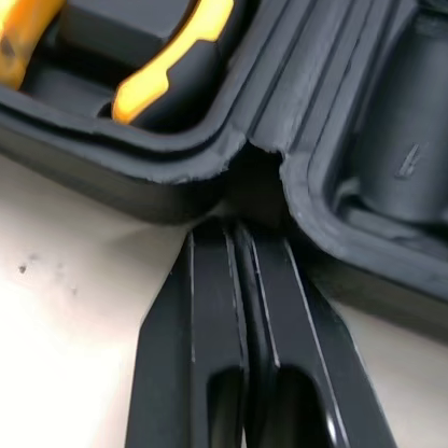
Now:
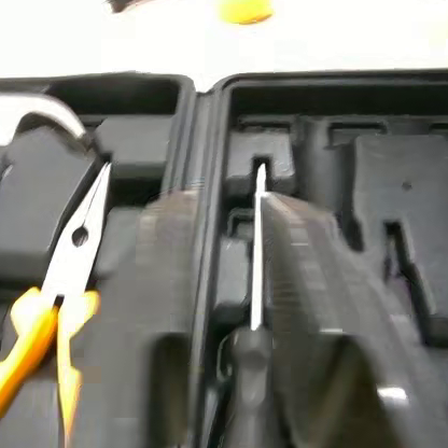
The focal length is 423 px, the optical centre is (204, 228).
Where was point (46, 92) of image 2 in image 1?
out of view
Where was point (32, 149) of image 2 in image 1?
out of view
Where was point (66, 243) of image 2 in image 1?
out of view
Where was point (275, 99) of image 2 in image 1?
out of view
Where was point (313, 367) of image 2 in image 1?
on the gripper
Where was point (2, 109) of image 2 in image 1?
out of view
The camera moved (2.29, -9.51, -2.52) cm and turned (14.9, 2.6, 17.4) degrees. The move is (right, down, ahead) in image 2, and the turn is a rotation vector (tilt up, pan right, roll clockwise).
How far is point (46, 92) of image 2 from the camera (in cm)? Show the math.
Match in image 1: out of view, so can't triangulate
Depth ≈ 21.4 cm
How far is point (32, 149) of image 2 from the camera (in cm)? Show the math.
Match in image 1: out of view, so can't triangulate
Depth ≈ 19.3 cm
